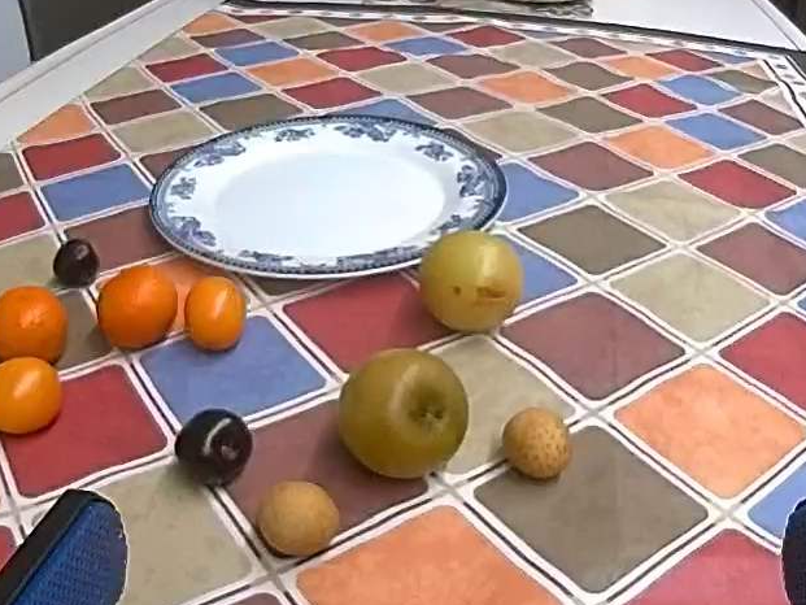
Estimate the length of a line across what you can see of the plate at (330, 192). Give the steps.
True span ≈ 21.5 cm
Edge pixels: (153, 196), (504, 196)
Span in pixels = 504 - 153 = 351 px
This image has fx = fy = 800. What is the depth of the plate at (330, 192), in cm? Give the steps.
Distance = focal length * true span / span in pixels = 800 * 21.5 / 351 = 49.0 cm
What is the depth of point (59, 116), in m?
0.62
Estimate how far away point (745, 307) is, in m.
0.41
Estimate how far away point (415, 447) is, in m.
0.28
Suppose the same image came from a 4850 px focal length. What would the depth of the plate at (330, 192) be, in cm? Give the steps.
Distance = focal length * true span / span in pixels = 4850 * 21.5 / 351 = 297.1 cm
